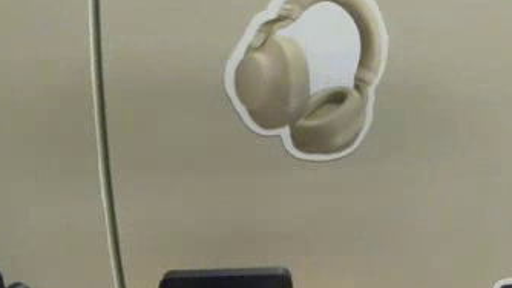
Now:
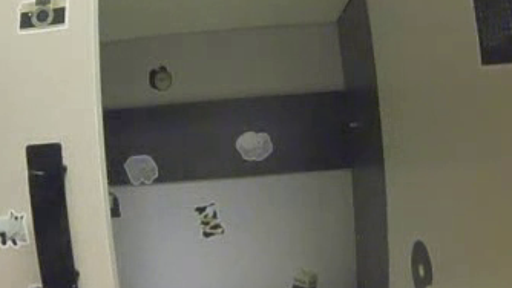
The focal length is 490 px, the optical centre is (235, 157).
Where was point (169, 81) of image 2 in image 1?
hidden
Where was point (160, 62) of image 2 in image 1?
out of view
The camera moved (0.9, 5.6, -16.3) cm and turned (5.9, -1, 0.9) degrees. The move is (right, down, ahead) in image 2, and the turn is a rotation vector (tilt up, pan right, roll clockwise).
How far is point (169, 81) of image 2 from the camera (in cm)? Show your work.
Same point in image 1: hidden, so can't triangulate
Depth ≈ 63.7 cm
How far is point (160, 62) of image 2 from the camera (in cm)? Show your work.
Same point in image 1: out of view, so can't triangulate
Depth ≈ 63.8 cm
